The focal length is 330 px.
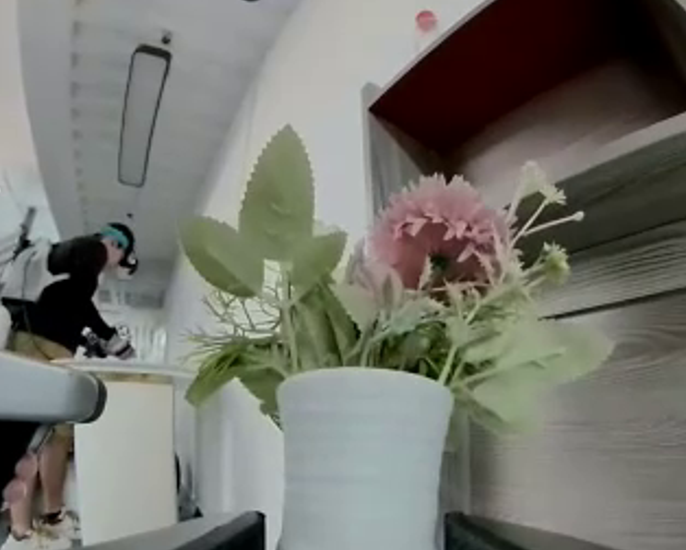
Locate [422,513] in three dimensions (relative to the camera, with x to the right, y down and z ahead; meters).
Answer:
(0.021, 0.061, 0.070)

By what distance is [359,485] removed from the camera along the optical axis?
69 millimetres

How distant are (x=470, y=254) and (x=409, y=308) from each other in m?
0.029

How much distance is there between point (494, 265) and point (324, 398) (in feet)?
0.239

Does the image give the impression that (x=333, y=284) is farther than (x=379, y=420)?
Yes

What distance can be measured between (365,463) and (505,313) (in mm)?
69

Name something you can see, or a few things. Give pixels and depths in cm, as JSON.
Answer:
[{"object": "white vase", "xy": [359, 511], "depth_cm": 6.7}]

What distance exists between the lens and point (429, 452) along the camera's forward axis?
0.077 m

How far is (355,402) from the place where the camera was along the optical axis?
7.6 cm

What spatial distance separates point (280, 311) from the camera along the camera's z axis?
105 millimetres

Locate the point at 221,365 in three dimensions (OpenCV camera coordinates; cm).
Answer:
(-4.2, 3.0, 10.6)

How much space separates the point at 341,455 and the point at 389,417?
15mm

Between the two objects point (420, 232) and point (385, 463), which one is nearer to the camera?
point (385, 463)

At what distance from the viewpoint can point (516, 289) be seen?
106 millimetres

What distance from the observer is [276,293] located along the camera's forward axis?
10.7 centimetres

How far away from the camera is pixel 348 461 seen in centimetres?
7.2

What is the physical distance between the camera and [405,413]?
7.6cm
